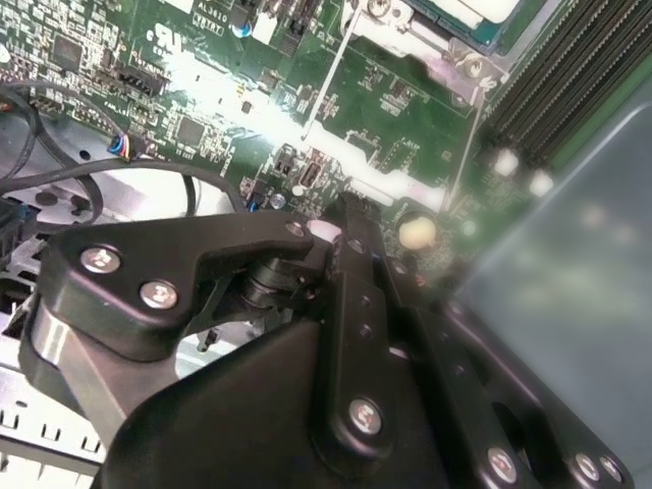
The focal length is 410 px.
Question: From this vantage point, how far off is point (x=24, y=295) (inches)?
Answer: Around 7.1 in.

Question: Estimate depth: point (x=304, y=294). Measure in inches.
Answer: Point (x=304, y=294) sits about 4.5 in away.

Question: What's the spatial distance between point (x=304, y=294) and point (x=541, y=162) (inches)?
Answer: My estimate is 5.3 in.

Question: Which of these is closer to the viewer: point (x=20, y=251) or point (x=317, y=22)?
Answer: It's point (x=317, y=22).

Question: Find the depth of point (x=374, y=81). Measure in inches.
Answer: Close to 6.8 in.

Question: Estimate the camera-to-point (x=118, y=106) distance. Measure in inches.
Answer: Depth: 7.2 in.

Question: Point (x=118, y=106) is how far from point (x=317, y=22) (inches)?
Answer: They're about 3.8 in apart.

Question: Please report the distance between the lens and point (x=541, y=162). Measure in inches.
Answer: Close to 7.1 in.

